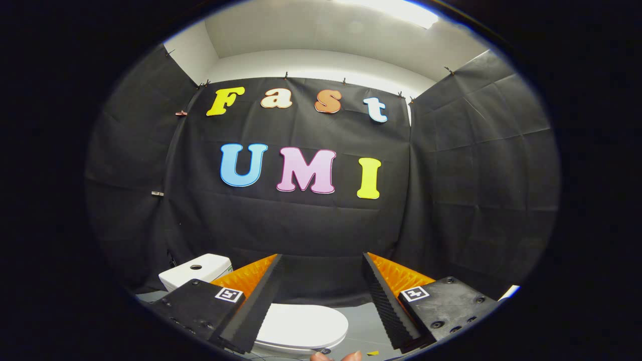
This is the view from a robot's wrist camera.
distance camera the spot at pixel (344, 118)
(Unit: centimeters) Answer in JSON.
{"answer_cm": 110.9}
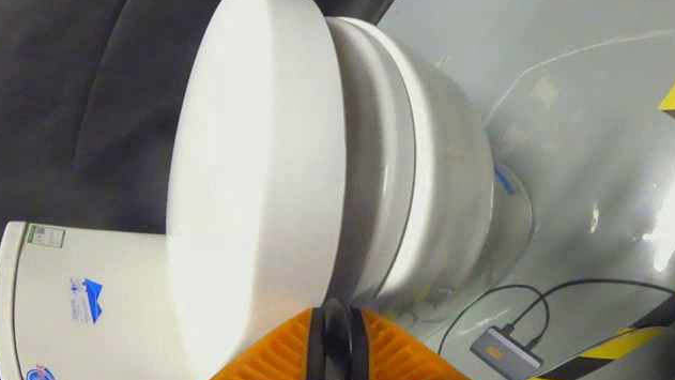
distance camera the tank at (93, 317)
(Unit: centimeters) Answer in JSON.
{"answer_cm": 35.0}
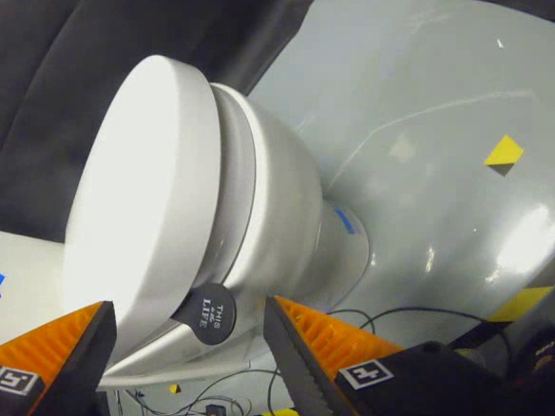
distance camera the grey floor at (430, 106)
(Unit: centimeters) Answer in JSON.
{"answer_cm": 53.3}
